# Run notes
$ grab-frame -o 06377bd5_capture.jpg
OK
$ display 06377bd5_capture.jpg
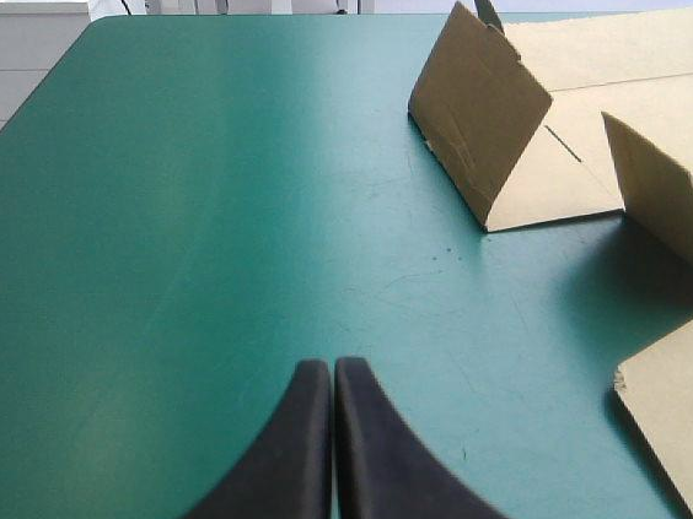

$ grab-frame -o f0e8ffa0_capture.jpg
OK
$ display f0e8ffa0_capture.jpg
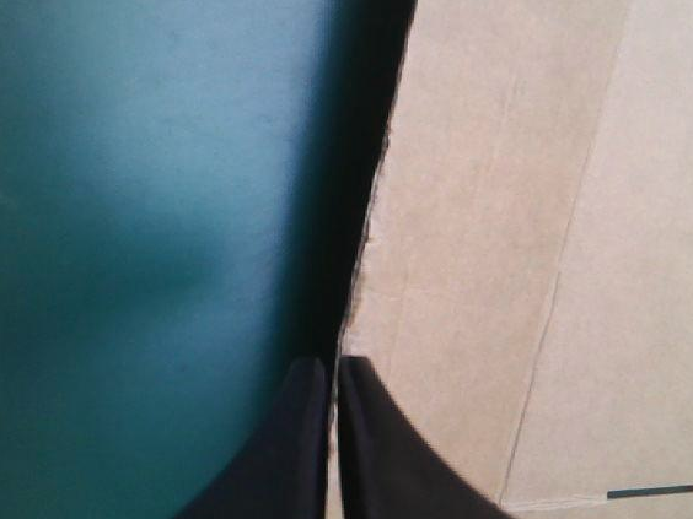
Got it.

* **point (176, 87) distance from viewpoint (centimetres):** 15.4
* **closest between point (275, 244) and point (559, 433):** point (275, 244)
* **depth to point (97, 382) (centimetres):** 16.1
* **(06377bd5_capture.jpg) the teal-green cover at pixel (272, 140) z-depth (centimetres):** 51.5
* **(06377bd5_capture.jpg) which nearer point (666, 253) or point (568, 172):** point (666, 253)
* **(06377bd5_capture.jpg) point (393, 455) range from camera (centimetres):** 8.2
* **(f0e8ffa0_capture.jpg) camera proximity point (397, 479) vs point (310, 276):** point (397, 479)
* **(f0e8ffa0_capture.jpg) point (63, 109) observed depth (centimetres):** 14.3
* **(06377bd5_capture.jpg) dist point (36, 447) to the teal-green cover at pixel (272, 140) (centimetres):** 30.3
